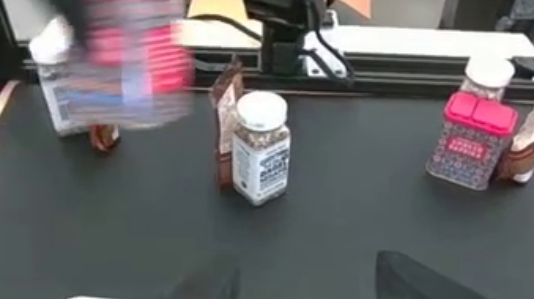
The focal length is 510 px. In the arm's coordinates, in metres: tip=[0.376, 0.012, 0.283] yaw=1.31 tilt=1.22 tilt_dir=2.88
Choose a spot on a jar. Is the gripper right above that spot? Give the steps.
Jar: pixel (260, 158)
Going straight down, the gripper lands: below the picture
Gap right in the picture ~ -0.010 m
Gap up in the picture ~ 0.301 m
Picture right, in the arm's axes = (cos(yaw), sin(yaw)) = (cos(1.31), sin(1.31)) = (0.258, 0.966)
Picture up, in the arm's axes = (-sin(yaw), cos(yaw)) = (-0.966, 0.258)
Move = gap right * picture right + gap up * picture up = -0.010 * (0.258, 0.966) + 0.301 * (-0.966, 0.258) = (-0.293, 0.068) m
Target = tip + move = (0.376, 0.012) + (-0.293, 0.068) = (0.083, 0.080) m
Length of the move = sqrt((-0.293)**2 + 0.068**2) = 0.301 m
Lined up (within 0.02 m)? 0.301 >= 0.02, so no
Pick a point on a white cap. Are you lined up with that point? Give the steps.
White cap: pixel (260, 104)
Going straight down, the gripper lands: below the picture
Gap right in the picture ~ -0.010 m
Gap up in the picture ~ 0.324 m
Picture right, in the arm's axes = (cos(yaw), sin(yaw)) = (cos(1.31), sin(1.31)) = (0.258, 0.966)
Picture up, in the arm's axes = (-sin(yaw), cos(yaw)) = (-0.966, 0.258)
Move = gap right * picture right + gap up * picture up = -0.010 * (0.258, 0.966) + 0.324 * (-0.966, 0.258) = (-0.316, 0.074) m
Target = tip + move = (0.376, 0.012) + (-0.316, 0.074) = (0.060, 0.086) m
Length of the move = sqrt((-0.316)**2 + 0.074**2) = 0.325 m
Lined up (within 0.02 m)? 0.325 >= 0.02, so no
